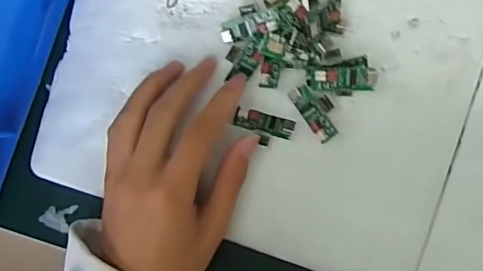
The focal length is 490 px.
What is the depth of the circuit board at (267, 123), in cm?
31.4
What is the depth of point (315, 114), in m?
0.308
